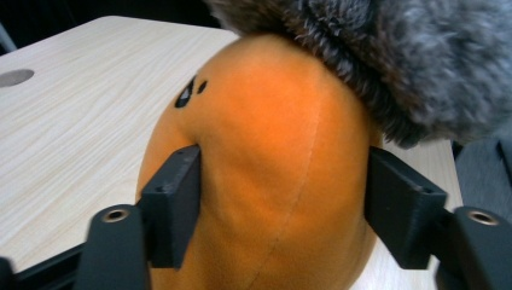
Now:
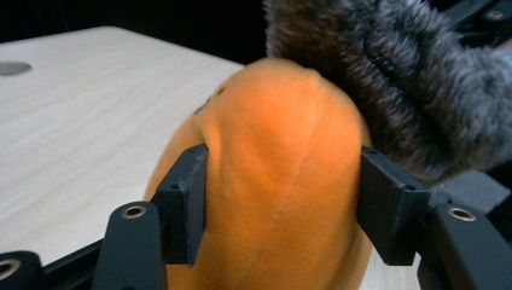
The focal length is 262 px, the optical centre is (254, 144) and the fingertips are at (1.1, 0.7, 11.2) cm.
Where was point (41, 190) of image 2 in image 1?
[50, 197]
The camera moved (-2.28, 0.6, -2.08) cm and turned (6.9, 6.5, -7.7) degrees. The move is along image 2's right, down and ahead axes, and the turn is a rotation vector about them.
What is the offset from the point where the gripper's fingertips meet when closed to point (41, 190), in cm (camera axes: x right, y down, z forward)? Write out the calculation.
Match in image 1: (50, 197)
Lens distortion: small
With the camera's turn undone = (50, 197) rotated by (-6.9, -6.5, 7.7) degrees = (-18, 204)
Disparity in x = -18 - 41 = -59 px
Pixels from centre = -18 - 254 = -272 px
Depth = (focal length * move right - pixels from centre * move ahead) / disparity = (262 * (-2.28) - (-272) * (-2.08)) / (-59) = (-597.36 - 565.76) / (-59) = -1163.12 / (-59) = 19.7 cm
Right of the camera ~ -16.2 cm
Down from the camera ~ 3.5 cm
Offset = (right, down, depth) - fingertips = (-16.2, 3.5, 19.7) - (1.1, 0.7, 11.2) = (-17.3, 2.8, 8.5) cm
Is that point where the fingertips would close? no
